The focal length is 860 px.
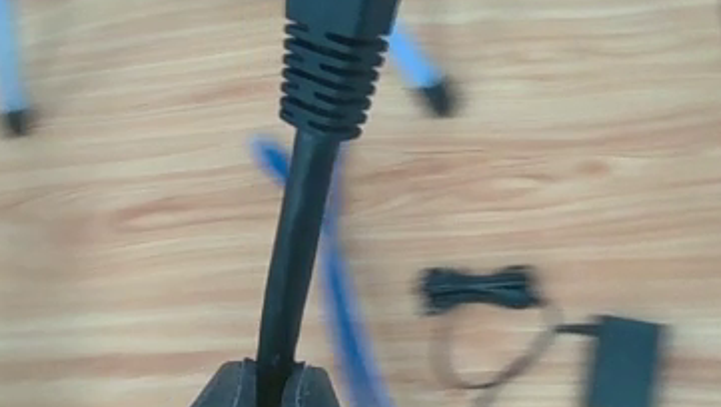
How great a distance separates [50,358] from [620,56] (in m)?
0.38

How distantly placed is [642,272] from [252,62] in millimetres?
268

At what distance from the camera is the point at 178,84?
56.2 centimetres

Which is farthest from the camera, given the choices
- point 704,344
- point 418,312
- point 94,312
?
point 94,312

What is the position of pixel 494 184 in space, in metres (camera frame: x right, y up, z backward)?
(0.074, 0.010, -0.495)

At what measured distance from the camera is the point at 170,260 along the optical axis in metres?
0.52

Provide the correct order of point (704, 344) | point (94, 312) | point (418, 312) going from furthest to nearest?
point (94, 312) > point (418, 312) > point (704, 344)

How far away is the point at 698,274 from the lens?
0.46 m

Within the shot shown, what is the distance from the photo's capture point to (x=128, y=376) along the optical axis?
19.51 inches

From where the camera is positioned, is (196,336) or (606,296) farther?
(196,336)

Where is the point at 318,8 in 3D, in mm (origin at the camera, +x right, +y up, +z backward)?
(-5, 22, -102)

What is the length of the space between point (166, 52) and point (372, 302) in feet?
0.74

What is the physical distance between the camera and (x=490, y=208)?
19.32 inches

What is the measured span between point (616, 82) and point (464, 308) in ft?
0.51

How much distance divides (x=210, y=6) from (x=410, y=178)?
188mm

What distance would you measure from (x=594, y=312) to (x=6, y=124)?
38.5cm

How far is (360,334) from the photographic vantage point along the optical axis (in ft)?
1.57

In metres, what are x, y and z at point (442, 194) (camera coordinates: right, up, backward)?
(0.046, 0.004, -0.499)

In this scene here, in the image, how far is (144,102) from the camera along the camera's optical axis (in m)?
0.56

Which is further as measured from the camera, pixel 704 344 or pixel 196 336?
pixel 196 336

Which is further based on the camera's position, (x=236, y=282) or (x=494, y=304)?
(x=236, y=282)

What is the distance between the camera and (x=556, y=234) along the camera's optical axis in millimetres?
478

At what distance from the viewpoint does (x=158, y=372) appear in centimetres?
49.3
